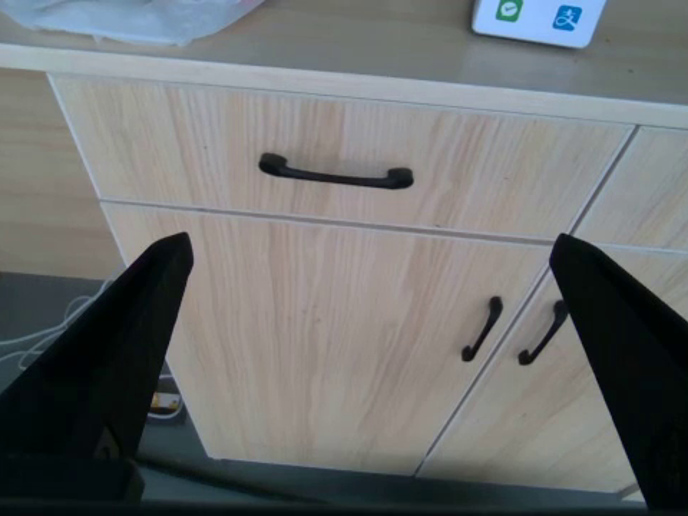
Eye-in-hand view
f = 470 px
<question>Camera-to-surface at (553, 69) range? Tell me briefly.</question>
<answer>34.0cm from the camera.</answer>
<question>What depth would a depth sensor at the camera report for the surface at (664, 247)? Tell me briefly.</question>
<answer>42.0cm.</answer>
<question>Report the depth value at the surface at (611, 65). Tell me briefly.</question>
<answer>34.8cm, roughly.</answer>
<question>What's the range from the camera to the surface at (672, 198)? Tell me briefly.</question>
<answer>Close to 37.9cm.</answer>
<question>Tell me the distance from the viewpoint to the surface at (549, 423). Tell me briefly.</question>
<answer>72.1cm.</answer>
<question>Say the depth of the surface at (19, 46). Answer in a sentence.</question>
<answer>It's about 32.7cm away.</answer>
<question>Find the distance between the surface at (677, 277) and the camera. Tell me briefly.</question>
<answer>Estimated at 45.0cm.</answer>
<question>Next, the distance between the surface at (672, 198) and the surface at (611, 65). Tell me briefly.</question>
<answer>Just about 11.9cm.</answer>
